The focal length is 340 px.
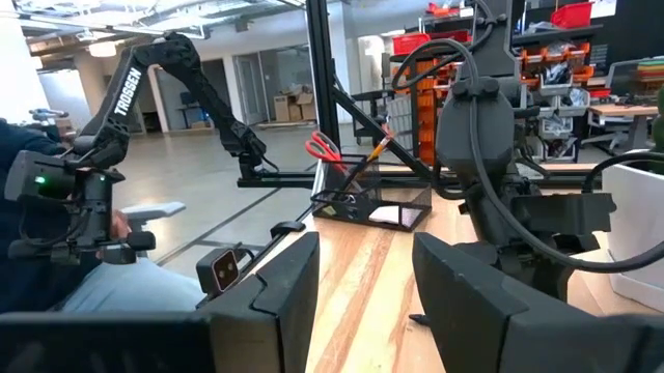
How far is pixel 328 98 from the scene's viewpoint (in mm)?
746

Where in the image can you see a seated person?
(140,288)

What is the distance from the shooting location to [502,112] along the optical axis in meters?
0.266

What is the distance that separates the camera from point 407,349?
319 mm

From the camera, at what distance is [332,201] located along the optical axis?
2.141 feet

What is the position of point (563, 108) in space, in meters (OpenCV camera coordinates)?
(1.335, -0.461, 1.926)

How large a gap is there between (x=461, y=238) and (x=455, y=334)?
18.58 inches

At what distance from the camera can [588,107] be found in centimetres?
192.0

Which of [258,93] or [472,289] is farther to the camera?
[258,93]

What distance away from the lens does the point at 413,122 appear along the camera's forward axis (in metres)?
2.606

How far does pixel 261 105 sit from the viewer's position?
5106 mm

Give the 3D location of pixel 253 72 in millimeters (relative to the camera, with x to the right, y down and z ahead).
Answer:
(-1182, -1721, 4969)

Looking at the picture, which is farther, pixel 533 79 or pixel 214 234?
pixel 214 234

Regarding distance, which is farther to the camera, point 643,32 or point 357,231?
point 643,32

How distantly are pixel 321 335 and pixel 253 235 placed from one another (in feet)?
7.603

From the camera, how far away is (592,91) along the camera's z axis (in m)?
1.994

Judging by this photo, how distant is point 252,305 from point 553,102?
2.353 m

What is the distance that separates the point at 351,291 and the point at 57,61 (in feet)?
19.471
